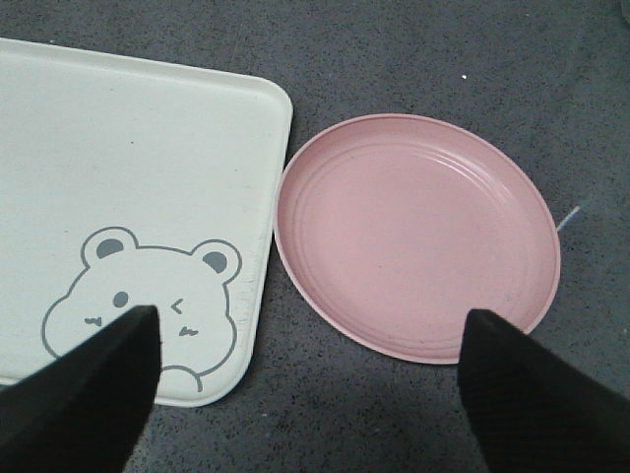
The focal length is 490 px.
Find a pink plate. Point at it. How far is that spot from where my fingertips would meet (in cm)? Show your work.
Where the fingertips would meet: at (316, 343), depth ≈ 12.0 cm
Pink plate: at (409, 226), depth ≈ 36.3 cm
Forward = object depth - fingertip depth = 36.3 - 12.0 = 24.3 cm
Right of the fingertips ≈ 7.0 cm
Down from the fingertips ≈ -2.6 cm
Total distance = √(forward² + right² + down²) = √(24.3² + 7.0² + (-2.6)²) = 25.4 cm
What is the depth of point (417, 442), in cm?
28.8
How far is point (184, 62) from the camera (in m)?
0.44
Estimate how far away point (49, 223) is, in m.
0.33
